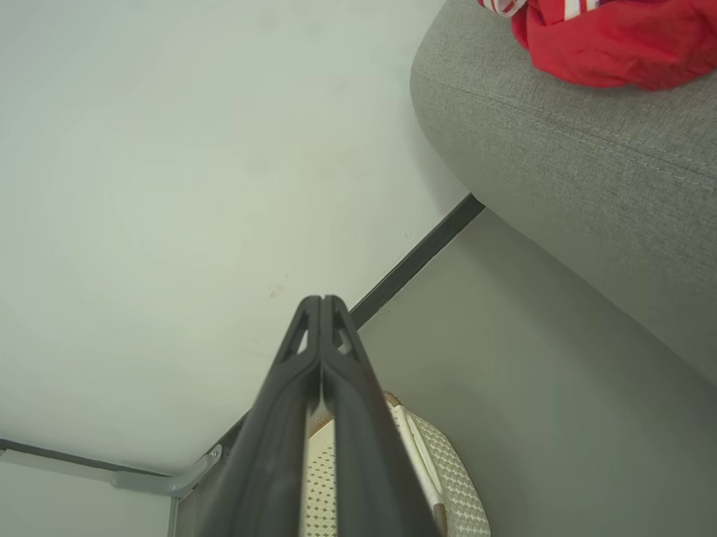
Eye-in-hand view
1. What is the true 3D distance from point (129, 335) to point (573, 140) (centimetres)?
It comes to 74.6 centimetres.
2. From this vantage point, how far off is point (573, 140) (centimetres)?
The depth is 23.3 centimetres.
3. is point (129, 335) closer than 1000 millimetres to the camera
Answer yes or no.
yes
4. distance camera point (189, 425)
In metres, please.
I'd say 0.844 metres.
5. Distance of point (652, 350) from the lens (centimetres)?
Close to 42.5 centimetres.
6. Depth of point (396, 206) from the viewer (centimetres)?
Somewhere near 65.5 centimetres.
